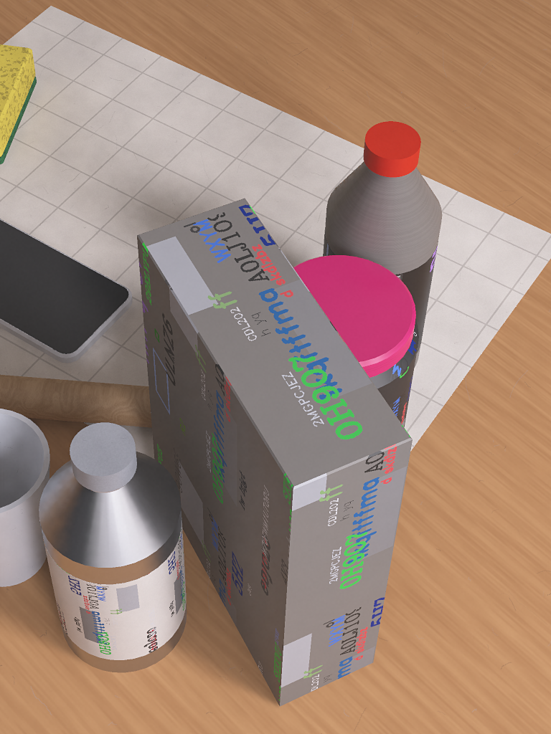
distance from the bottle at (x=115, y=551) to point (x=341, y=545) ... 0.108 metres
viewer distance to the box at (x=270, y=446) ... 0.578 metres
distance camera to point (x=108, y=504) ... 0.644 metres
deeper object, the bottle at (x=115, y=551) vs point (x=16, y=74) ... Point (x=16, y=74)
